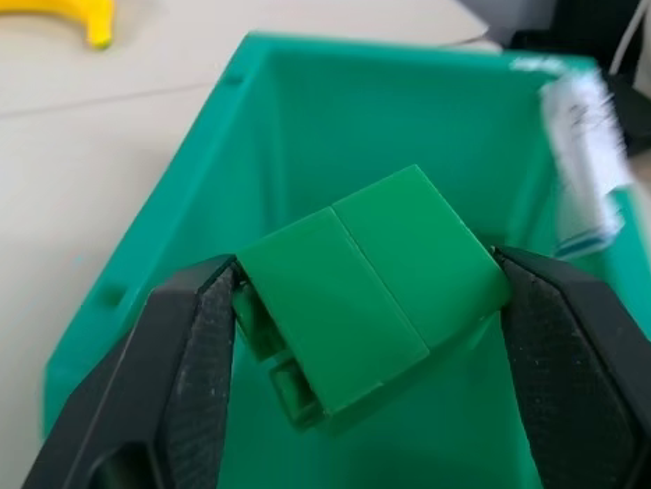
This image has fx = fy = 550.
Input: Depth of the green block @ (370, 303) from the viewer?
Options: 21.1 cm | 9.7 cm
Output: 9.7 cm
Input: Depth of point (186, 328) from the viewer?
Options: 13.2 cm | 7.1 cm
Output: 7.1 cm
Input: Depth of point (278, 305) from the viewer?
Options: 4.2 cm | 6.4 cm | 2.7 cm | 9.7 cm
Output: 9.7 cm
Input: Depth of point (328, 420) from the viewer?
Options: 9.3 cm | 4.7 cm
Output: 9.3 cm
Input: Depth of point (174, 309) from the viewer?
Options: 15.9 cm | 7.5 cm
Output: 7.5 cm
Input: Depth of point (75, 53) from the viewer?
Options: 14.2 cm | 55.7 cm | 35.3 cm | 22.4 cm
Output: 35.3 cm
